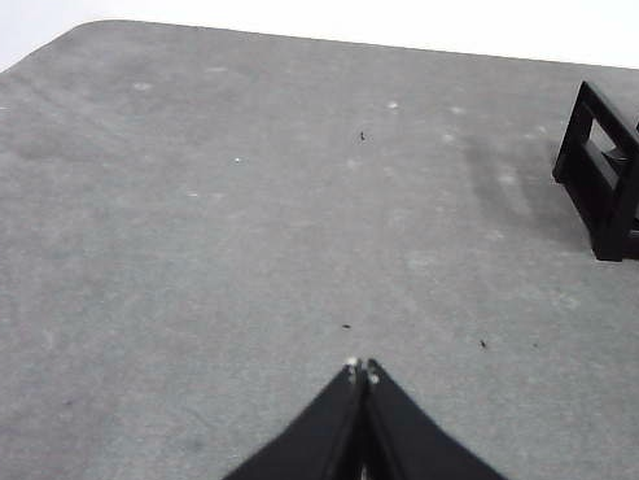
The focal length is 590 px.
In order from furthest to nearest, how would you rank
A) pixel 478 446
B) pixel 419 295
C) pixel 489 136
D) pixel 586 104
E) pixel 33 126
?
pixel 489 136
pixel 33 126
pixel 586 104
pixel 419 295
pixel 478 446

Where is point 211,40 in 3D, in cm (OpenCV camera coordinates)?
(-12.5, -23.3, 71.2)

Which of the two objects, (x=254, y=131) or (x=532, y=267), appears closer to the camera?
(x=532, y=267)

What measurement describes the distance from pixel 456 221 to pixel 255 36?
43.8 cm

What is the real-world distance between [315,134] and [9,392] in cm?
31.6

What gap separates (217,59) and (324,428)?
0.616 metres

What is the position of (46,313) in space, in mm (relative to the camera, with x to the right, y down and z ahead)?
(-139, 38, 311)

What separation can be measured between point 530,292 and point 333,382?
0.257 m

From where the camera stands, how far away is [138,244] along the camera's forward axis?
1.191 ft

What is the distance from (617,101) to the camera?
623mm

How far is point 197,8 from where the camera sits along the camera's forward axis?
74.1 cm

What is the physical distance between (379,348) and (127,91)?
1.264ft

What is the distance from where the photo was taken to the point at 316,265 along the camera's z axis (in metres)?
0.354

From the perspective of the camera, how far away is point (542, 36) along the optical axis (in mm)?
725

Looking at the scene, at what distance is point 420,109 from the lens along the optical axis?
22.49 inches

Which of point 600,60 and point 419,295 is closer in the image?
point 419,295

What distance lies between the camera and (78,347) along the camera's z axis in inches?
11.47

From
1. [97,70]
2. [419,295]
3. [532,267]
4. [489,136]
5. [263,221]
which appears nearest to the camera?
[419,295]

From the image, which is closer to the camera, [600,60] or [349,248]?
[349,248]

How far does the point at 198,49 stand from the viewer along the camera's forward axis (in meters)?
0.681

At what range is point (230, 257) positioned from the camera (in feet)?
1.168

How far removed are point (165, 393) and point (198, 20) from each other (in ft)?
1.946

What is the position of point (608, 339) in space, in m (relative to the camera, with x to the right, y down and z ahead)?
(0.158, 0.054, 0.310)
